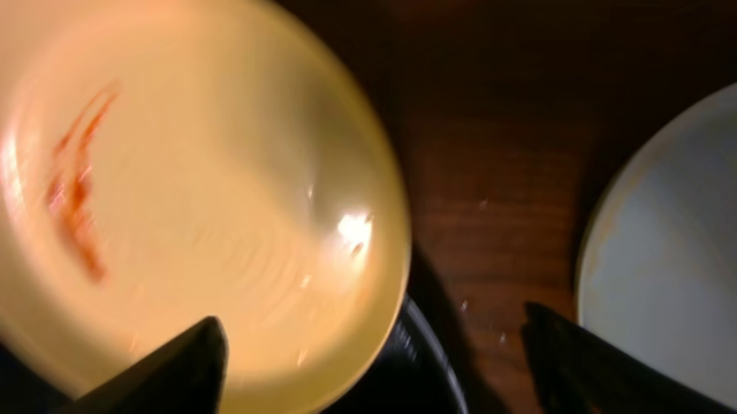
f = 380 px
the mint plate at pixel [667, 265] offset from the gripper tips along pointing direction: 7 cm.
gripper lateral delta to the mint plate at pixel [667, 265]: Right by 14 cm.
